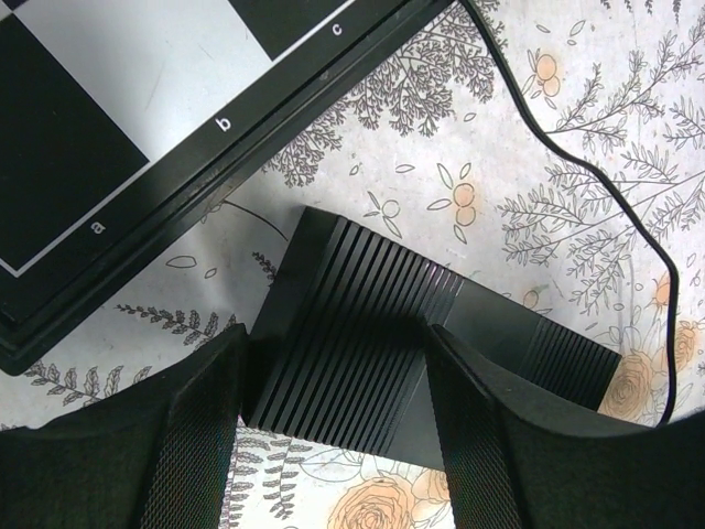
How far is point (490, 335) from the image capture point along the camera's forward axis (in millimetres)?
165

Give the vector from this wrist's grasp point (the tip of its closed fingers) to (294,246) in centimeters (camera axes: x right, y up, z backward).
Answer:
(-1.4, 2.6, -0.3)

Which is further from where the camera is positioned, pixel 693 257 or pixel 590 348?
pixel 693 257

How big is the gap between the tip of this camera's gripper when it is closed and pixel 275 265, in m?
0.03

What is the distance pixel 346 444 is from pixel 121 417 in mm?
92

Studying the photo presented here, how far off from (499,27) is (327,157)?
0.272 ft

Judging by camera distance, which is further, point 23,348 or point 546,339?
point 546,339

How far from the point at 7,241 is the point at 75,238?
0.040 feet

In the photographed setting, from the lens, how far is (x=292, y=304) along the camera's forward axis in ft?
0.46

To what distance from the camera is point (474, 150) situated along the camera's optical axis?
0.18 m

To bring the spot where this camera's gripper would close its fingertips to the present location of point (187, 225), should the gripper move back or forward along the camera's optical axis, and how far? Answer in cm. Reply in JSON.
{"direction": "back", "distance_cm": 4.3}

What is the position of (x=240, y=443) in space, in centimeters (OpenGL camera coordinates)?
(-3.8, -6.1, -16.1)

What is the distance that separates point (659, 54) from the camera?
210 millimetres

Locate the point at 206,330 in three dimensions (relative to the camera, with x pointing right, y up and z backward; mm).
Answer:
(-46, -21, -149)

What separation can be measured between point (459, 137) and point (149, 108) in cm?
11.3

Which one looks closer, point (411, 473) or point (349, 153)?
point (349, 153)

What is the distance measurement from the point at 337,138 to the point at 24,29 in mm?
89

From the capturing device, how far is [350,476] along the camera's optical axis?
7.15 inches

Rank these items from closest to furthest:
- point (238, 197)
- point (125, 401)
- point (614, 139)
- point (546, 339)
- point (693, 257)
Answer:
1. point (125, 401)
2. point (238, 197)
3. point (546, 339)
4. point (614, 139)
5. point (693, 257)

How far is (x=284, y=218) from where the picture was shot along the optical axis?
0.504ft

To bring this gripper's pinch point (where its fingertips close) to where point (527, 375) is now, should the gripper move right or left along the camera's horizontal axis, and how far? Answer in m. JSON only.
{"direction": "right", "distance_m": 0.069}

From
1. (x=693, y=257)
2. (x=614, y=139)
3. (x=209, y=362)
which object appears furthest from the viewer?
(x=693, y=257)

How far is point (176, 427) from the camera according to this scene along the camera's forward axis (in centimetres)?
8.3

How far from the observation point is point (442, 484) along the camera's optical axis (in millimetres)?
202

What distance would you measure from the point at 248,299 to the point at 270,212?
0.03 m

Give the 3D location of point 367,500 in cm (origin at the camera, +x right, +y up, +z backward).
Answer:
(0.6, -9.4, -18.7)

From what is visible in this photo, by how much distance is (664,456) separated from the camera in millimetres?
45
